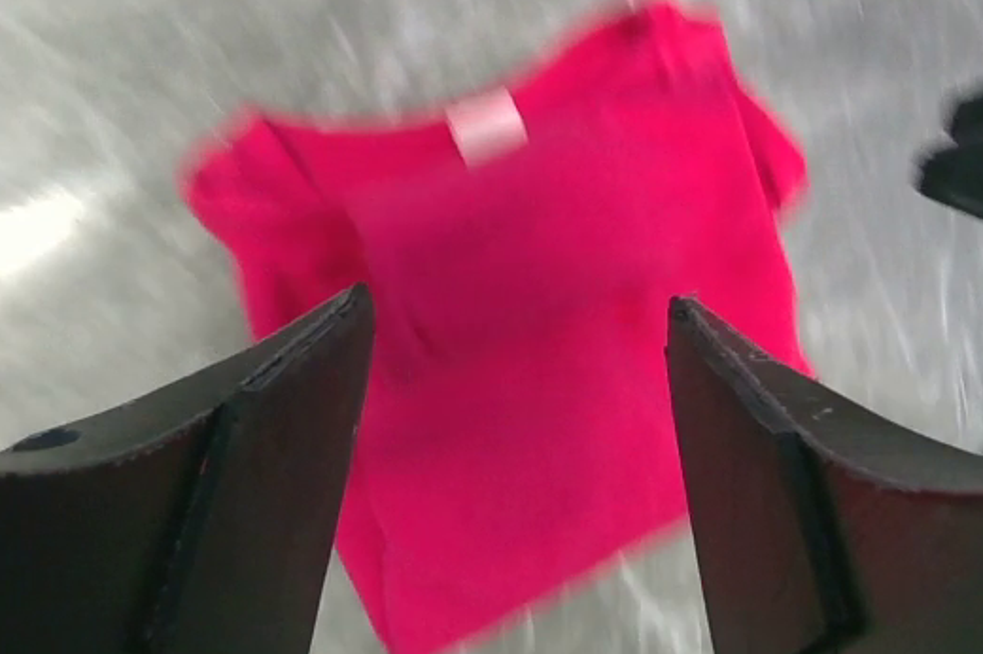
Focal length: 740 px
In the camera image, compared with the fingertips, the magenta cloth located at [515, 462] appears lower.
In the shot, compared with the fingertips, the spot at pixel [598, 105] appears higher.
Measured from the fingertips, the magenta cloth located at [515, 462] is 5.8 in away.
